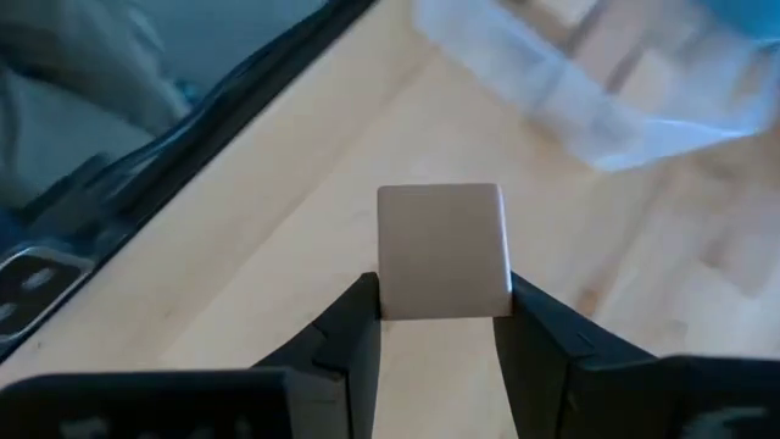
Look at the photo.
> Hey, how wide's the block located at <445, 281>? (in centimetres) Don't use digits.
three centimetres
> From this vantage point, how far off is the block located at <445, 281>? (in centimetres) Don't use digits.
nine centimetres
